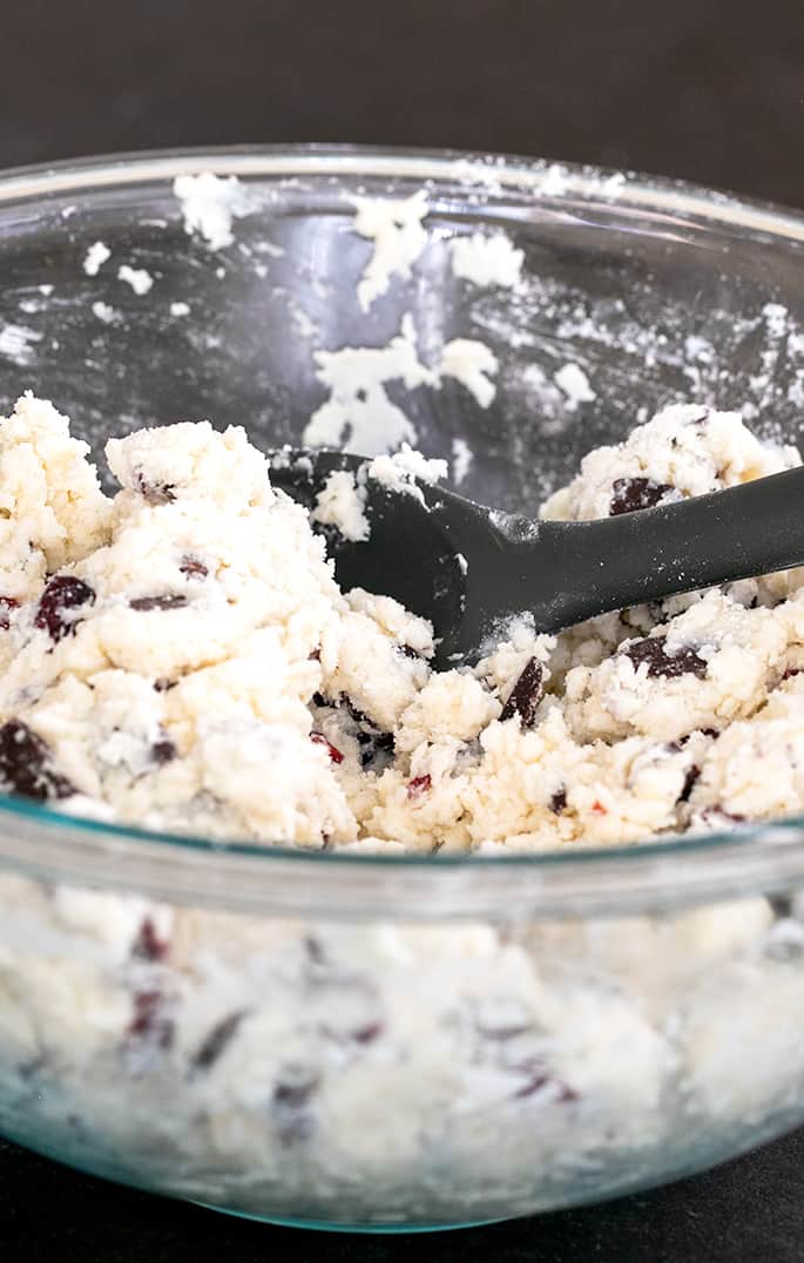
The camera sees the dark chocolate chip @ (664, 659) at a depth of 22.6 inches.
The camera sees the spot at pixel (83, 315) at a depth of 27.2 inches.
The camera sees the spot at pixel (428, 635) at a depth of 23.8 inches.
